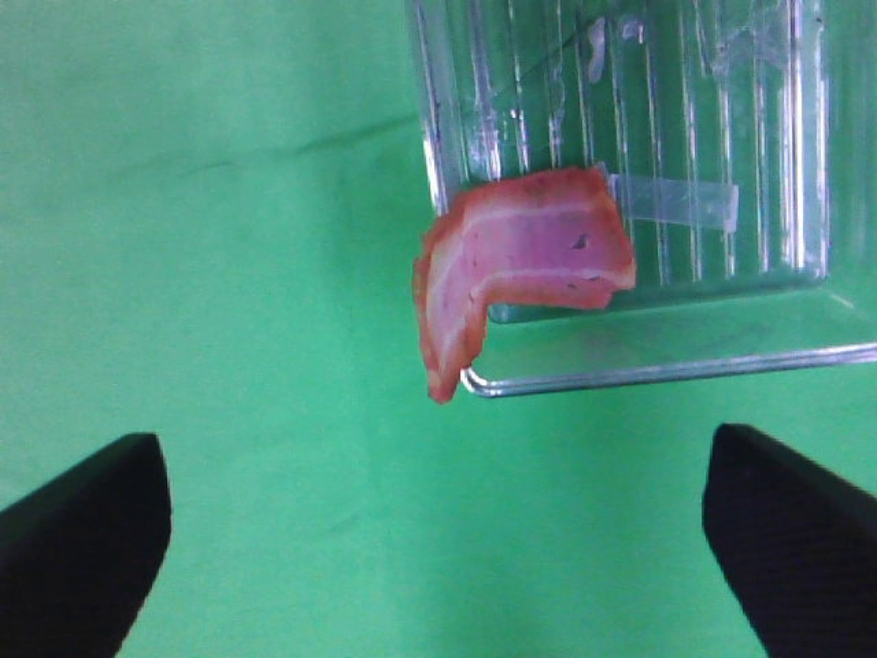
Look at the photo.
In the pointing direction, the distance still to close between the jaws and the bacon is 12.4 cm.
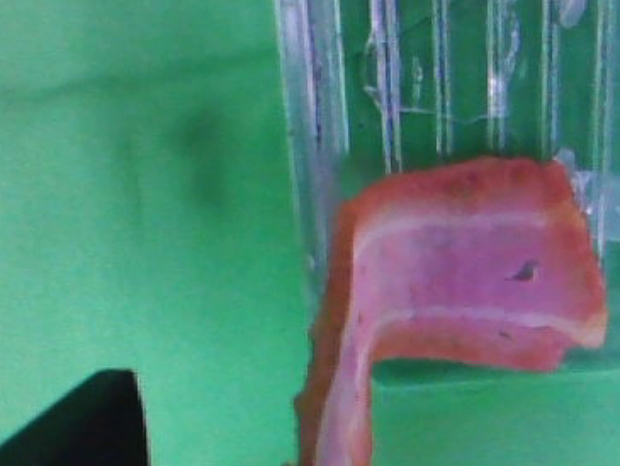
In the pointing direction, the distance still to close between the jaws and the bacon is 6.0 cm.
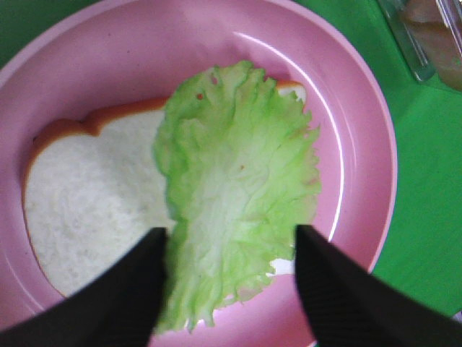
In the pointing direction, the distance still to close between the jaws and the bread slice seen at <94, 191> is 3.4 cm.
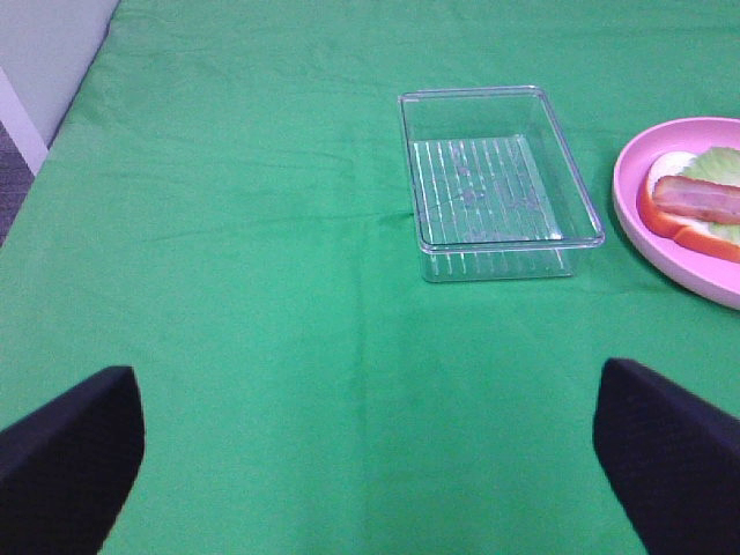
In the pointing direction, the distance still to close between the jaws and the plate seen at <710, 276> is 29.9 cm.
